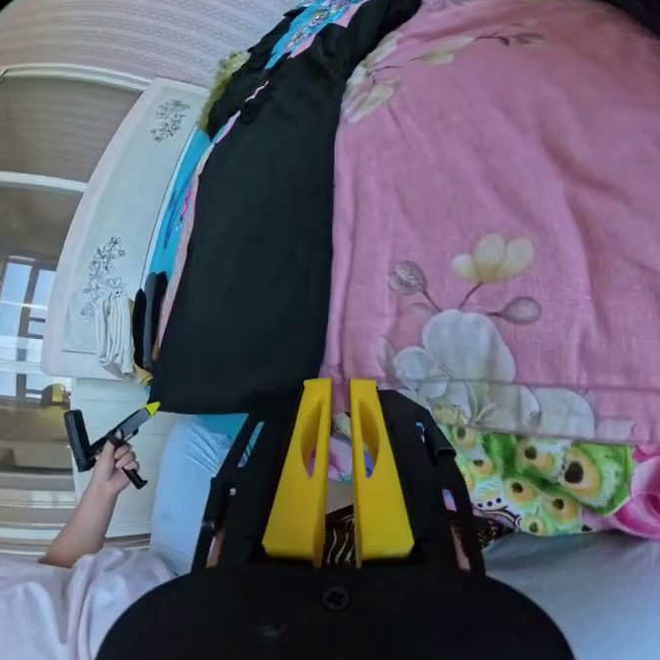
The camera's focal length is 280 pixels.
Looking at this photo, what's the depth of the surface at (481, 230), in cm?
15.0 cm

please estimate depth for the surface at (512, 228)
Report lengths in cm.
13.5 cm

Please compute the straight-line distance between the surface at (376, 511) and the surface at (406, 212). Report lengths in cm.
19.3 cm

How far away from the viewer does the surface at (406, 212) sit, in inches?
7.6 in

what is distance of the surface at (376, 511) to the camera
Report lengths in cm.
5.9 cm

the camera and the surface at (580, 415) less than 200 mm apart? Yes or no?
yes

